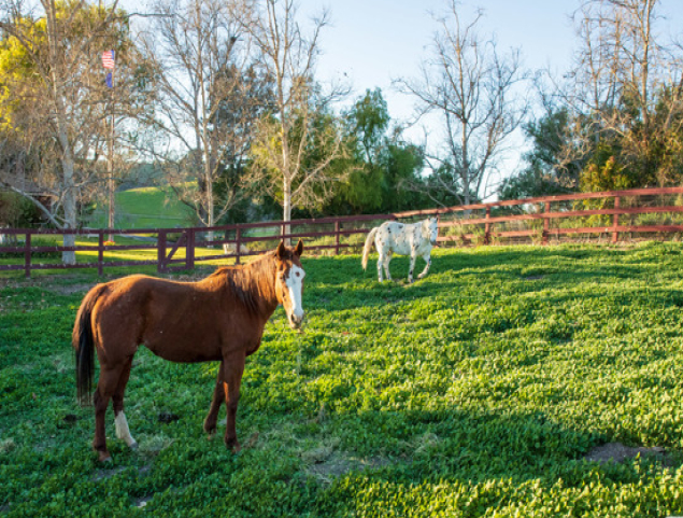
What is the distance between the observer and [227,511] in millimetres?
3166

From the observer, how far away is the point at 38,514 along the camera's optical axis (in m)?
3.13

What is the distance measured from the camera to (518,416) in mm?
4267

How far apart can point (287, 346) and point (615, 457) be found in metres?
4.22

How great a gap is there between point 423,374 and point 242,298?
2365 millimetres

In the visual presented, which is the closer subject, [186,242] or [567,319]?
[567,319]

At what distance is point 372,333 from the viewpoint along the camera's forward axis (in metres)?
7.24

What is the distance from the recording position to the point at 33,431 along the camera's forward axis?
14.8 feet

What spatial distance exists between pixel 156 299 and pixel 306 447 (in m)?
1.85

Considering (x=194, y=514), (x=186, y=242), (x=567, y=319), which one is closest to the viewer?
(x=194, y=514)

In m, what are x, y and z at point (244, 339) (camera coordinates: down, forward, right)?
(0.72, 4.19, -0.87)

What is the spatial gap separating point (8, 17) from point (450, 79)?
21470 millimetres

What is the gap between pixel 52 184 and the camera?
21.8m

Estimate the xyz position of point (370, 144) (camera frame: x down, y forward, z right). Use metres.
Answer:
(-7.72, 32.19, 1.93)

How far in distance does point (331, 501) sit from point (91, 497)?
1.78m

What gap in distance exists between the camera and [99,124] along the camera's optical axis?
18.9 meters

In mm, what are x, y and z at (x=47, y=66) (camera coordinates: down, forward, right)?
(-7670, 18464, -11711)

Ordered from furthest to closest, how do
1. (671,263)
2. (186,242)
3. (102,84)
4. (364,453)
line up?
(102,84) → (186,242) → (671,263) → (364,453)

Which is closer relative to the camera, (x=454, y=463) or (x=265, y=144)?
(x=454, y=463)

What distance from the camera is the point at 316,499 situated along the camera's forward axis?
3303mm

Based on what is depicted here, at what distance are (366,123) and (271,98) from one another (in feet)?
23.5

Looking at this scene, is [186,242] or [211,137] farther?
[211,137]

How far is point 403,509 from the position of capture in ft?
10.2
